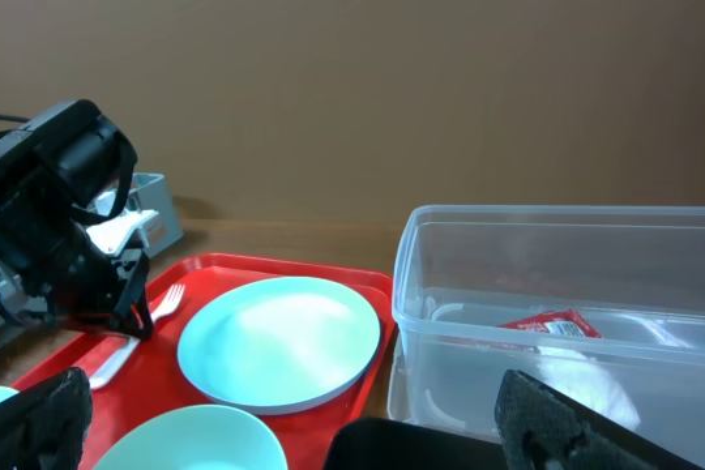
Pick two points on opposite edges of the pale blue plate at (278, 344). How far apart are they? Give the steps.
Physical size ≈ 17.9 cm
Opposite edges: (179, 360), (378, 331)
Size in pixels = √((378 − 179)² + (360 − 331)²) = 201 px
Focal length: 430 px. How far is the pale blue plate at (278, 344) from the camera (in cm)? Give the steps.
Depth = focal length × physical size / size in pixels = 430 × 17.9 / 201 = 38.3 cm
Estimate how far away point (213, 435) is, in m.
0.277
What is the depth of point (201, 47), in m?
0.601
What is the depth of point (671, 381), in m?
0.207
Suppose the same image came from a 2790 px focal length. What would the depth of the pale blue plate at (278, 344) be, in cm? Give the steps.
Depth = focal length × physical size / size in pixels = 2790 × 17.9 / 201 = 248.5 cm
